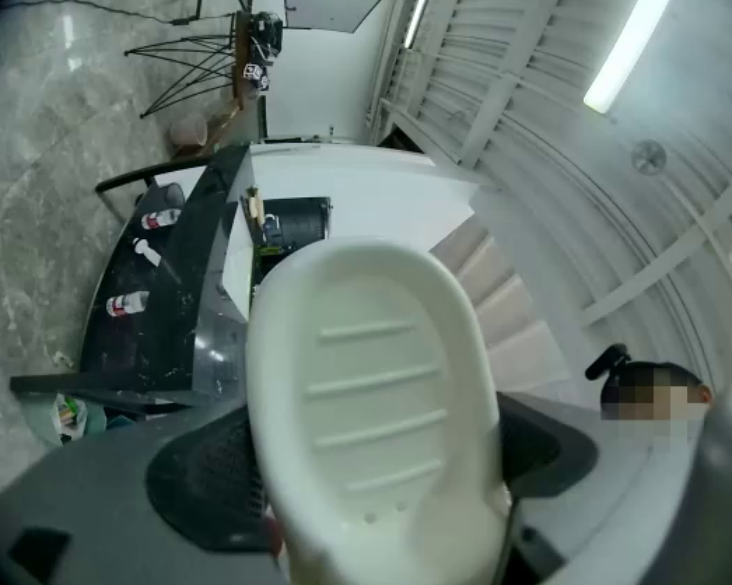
Do you think the spot at (449, 154) or the spot at (332, 135) is closer to the camera?
=> The spot at (449, 154)
Can you tell how far the spot at (510, 184) is from the camera, in meters?
=> 1.65 m
The spot at (413, 193) is how far from the camera, in meters?
=> 1.73 m
Which one is deeper in the image, the spot at (377, 178) or the spot at (272, 168)?
=> The spot at (377, 178)
Find the distance between the spot at (568, 339) and the camera. [meters]
=> 1.15 m
